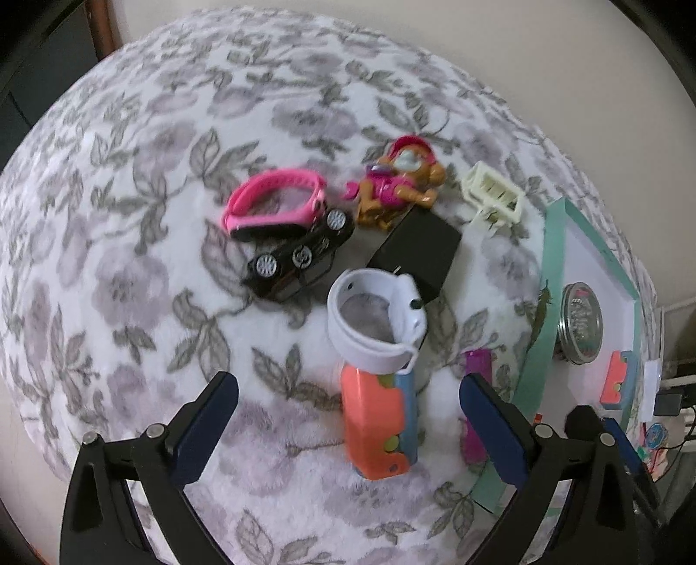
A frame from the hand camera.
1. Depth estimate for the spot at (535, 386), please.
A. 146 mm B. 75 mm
A.
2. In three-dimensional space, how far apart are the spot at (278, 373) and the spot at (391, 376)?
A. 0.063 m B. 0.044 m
A.
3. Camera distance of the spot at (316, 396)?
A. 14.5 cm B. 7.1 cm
A.
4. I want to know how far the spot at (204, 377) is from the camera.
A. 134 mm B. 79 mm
A.
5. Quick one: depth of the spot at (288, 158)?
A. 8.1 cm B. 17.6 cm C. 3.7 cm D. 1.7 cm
B.
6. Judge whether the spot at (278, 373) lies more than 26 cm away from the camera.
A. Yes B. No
B.
